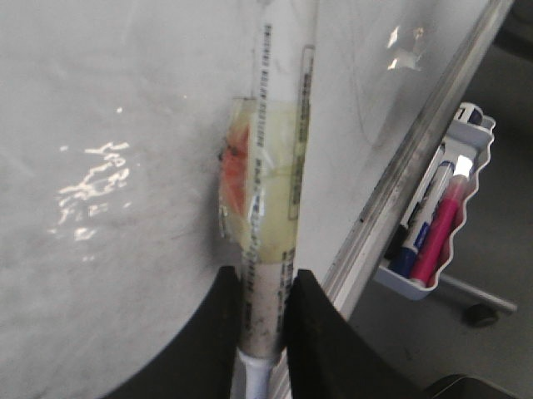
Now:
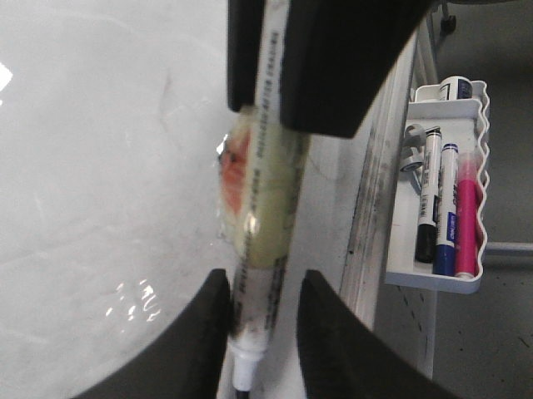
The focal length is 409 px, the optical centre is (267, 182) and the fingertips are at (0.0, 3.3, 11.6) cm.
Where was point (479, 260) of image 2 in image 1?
[437, 275]
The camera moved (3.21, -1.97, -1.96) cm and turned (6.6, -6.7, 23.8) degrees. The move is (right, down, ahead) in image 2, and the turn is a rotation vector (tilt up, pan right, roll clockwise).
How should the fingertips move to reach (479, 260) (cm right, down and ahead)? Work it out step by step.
Match in image 1: (437, 275)
Lens distortion: small
With the camera's turn undone = (437, 275) rotated by (-6.6, 6.7, -23.8) degrees = (536, 237)
Parallax in x = 536 - 479 = 57 px
Pixels from centre = 536 - 267 = 269 px
Depth = (focal length · move right - pixels from centre · move ahead) / parallax = (409 · 3.21 - 269 · (-1.96)) / 57 = (1312.89 - (-527.24)) / 57 = 1840.13 / 57 = 32.3 cm
Right of the camera ≈ 16.5 cm
Down from the camera ≈ 6.1 cm
Offset = (right, down, depth) - fingertips = (16.5, 6.1, 32.3) - (0.0, 3.3, 11.6) = (16.5, 2.8, 20.7) cm
Is that point where the fingertips would close? no
